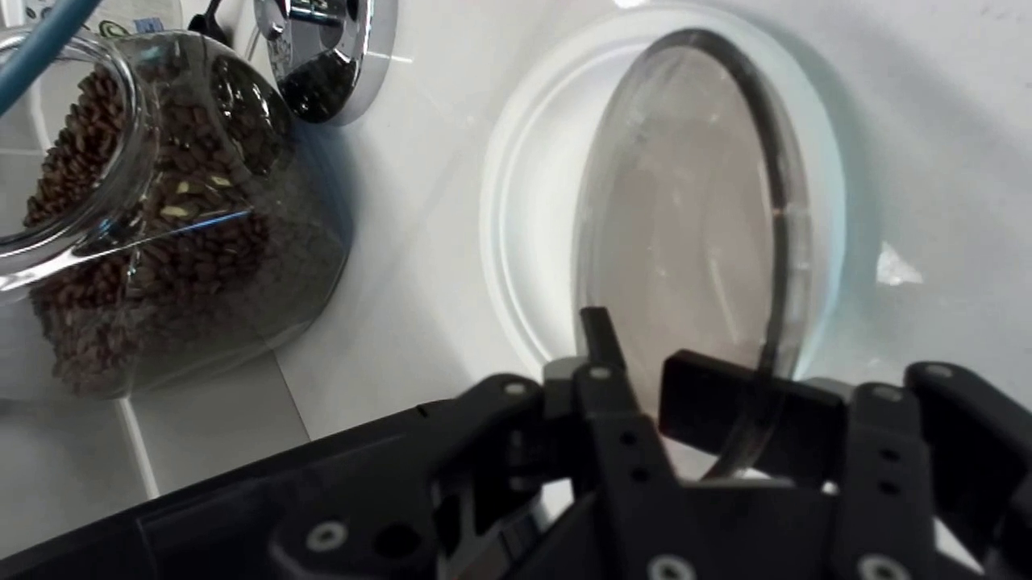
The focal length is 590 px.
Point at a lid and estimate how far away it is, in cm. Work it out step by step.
Pixel: (689, 244)
Edges: (580, 219), (799, 219)
Apparent size = 799 − 580 = 219 px
Physical size ≈ 7.9 cm
Depth = focal length × physical size / apparent size = 590 × 7.9 / 219 = 21.3 cm
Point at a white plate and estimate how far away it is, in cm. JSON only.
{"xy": [543, 135], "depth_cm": 23.9}
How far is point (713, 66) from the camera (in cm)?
18.5
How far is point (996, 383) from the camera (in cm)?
15.2
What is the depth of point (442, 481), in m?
0.097
